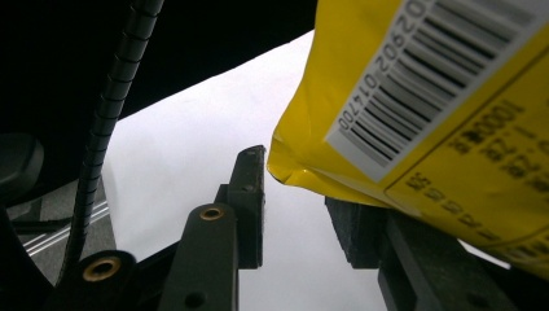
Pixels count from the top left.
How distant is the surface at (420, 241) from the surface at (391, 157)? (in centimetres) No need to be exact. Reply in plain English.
The distance from the surface at (391, 157) to the surface at (420, 241) is 2 centimetres.
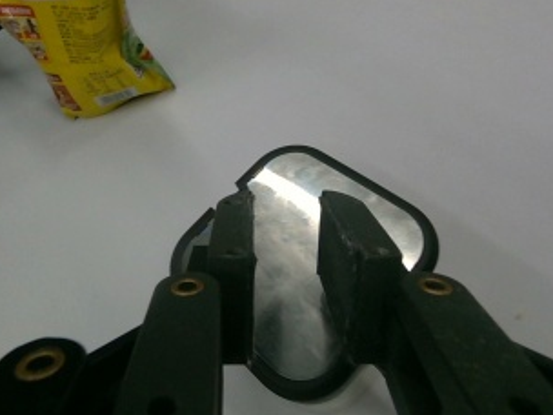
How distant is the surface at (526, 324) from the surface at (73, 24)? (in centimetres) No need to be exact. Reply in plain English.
The distance from the surface at (73, 24) to the surface at (526, 324) is 31 centimetres.
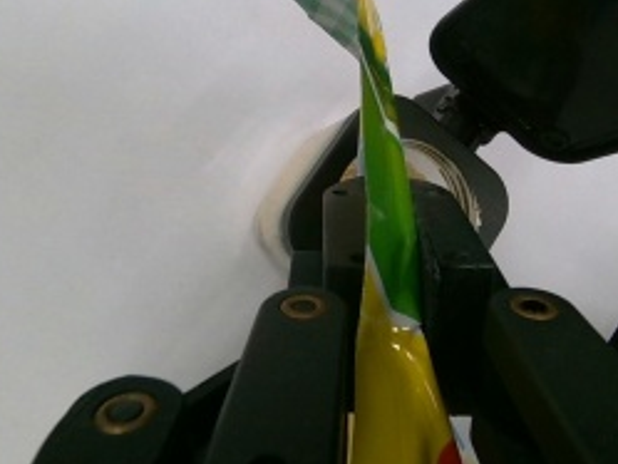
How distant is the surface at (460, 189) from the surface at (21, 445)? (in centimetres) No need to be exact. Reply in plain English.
The distance from the surface at (21, 445) to the surface at (460, 189) is 22 centimetres.
